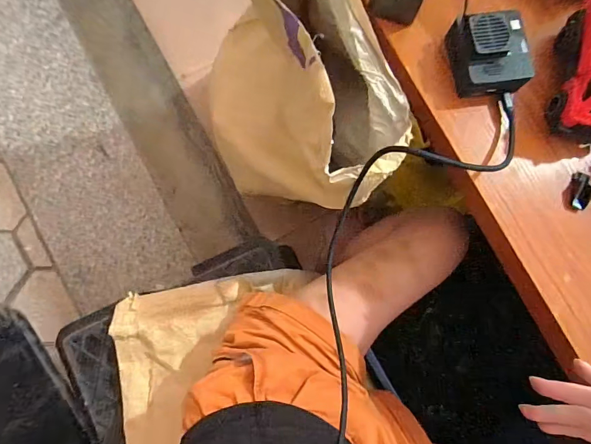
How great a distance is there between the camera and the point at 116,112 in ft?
3.667

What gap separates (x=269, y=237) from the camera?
102.9 cm

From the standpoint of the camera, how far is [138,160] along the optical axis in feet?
3.594

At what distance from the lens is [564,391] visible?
258 millimetres

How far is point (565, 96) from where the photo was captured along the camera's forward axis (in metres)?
0.383

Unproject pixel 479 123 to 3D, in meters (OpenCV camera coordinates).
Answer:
(0.202, -0.107, 0.401)

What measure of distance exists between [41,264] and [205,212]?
0.434 m

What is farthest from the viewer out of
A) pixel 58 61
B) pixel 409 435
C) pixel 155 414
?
pixel 58 61

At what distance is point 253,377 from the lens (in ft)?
1.488

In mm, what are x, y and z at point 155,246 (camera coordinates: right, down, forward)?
(-365, 67, 1053)

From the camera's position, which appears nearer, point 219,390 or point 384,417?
point 219,390

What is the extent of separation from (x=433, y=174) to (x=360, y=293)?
276mm

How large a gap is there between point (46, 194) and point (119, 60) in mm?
416

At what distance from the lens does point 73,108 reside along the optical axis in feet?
3.710

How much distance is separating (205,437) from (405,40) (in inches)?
19.08

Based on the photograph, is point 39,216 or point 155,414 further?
point 39,216

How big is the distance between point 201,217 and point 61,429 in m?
0.543

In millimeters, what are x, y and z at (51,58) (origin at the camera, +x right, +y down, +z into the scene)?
(-673, -454, 1158)

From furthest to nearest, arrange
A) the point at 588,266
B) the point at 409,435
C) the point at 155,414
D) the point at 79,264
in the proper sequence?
the point at 79,264
the point at 155,414
the point at 409,435
the point at 588,266

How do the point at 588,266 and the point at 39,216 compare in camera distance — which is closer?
the point at 588,266

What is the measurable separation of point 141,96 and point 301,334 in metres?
0.884

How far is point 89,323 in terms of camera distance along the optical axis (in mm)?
705

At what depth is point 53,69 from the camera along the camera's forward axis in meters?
1.151
